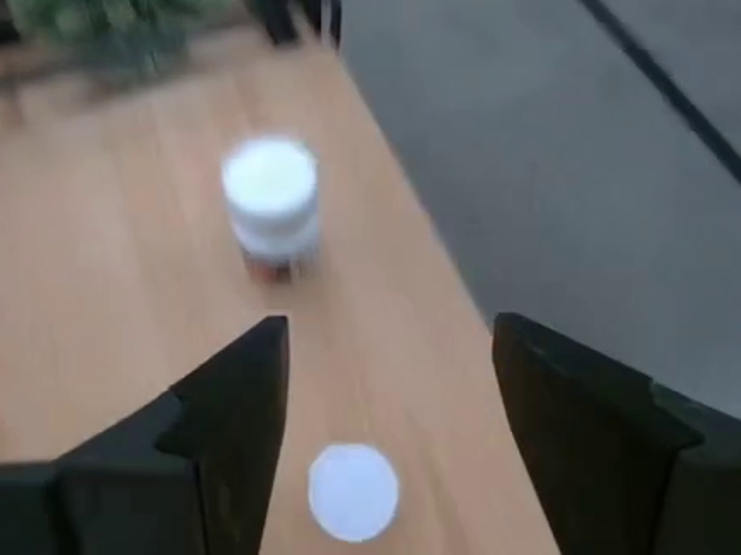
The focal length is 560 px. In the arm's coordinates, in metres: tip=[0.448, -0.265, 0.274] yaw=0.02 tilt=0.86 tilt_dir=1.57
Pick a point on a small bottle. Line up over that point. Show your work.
Small bottle: pixel (270, 169)
Where the gripper would land: (361, 447)
Offset right in the picture ≈ -0.035 m
Offset up in the picture ≈ 0.083 m
Picture right, in the arm's axes = (cos(yaw), sin(yaw)) = (cos(0.02), sin(0.02)) = (1.000, 0.020)
Picture up, in the arm's axes = (-sin(yaw), cos(yaw)) = (-0.020, 1.000)
Move = offset right × picture right + offset up × picture up = -0.035 × (1.000, 0.020) + 0.083 × (-0.020, 1.000) = (-0.037, 0.082) m
Target = tip + move = (0.448, -0.265) + (-0.037, 0.082) = (0.411, -0.183) m
Distance to move = √((-0.037)² + 0.082²) = 0.090 m
Lined up to begin with (within 0.02 m)? 0.090 ≥ 0.02, so no
